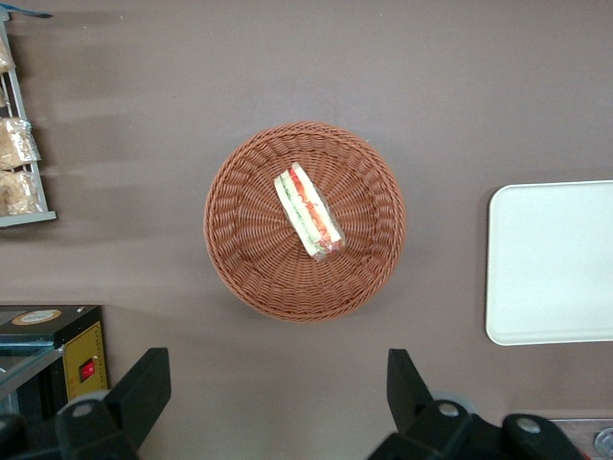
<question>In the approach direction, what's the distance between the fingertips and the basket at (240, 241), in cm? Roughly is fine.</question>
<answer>43</answer>
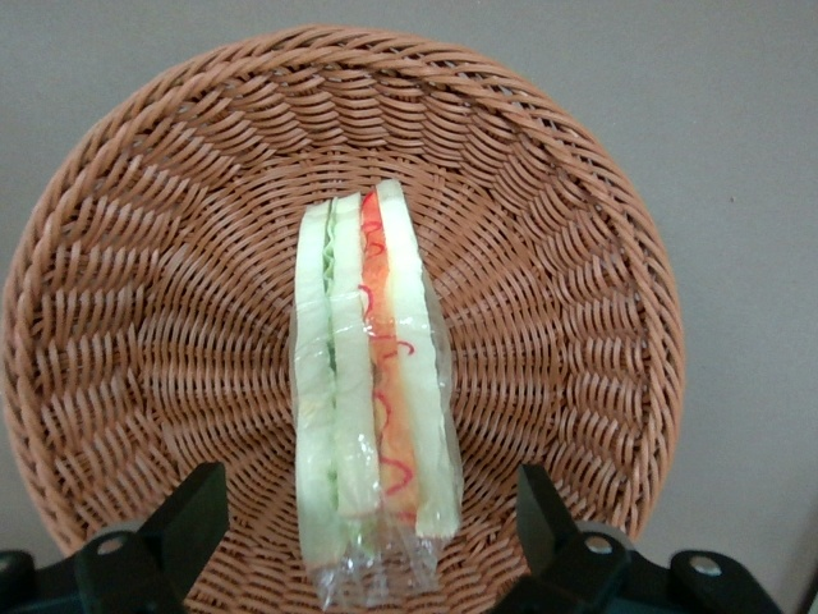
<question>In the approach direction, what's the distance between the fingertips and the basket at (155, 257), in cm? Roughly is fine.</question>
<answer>9</answer>
